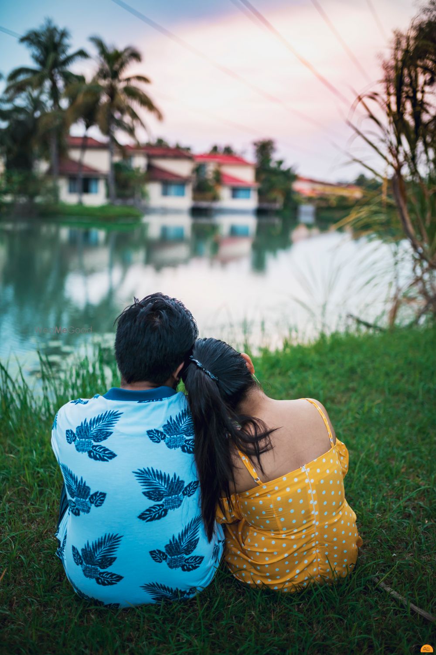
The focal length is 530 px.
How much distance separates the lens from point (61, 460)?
1199 mm

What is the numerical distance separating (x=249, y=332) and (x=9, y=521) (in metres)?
3.18

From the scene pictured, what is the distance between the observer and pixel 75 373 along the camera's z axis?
2.73 metres

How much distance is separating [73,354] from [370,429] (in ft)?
7.49

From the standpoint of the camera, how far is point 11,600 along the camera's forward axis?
1.38m

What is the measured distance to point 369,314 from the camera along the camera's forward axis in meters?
5.62

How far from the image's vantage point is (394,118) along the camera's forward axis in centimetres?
290

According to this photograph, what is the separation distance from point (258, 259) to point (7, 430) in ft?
32.0

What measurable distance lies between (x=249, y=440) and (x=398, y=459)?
120cm

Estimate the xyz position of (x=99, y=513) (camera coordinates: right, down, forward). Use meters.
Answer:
(-0.26, 0.42, 1.18)

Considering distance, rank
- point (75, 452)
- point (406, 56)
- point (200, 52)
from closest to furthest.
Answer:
point (75, 452) < point (406, 56) < point (200, 52)

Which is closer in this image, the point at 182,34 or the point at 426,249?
the point at 426,249

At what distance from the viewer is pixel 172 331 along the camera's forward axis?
121 centimetres

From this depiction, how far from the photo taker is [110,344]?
4.34 metres

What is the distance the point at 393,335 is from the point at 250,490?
3.27 m

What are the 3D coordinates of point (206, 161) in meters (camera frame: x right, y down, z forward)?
(-0.74, -10.29, 32.72)

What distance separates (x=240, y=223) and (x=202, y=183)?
6024mm

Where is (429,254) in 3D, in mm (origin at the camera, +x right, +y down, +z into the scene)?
(1502, -517, 3760)

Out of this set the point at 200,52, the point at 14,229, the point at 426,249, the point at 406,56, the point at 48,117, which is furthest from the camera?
the point at 48,117

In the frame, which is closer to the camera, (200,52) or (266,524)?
(266,524)

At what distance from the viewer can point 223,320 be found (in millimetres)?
5582

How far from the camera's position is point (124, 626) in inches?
50.3
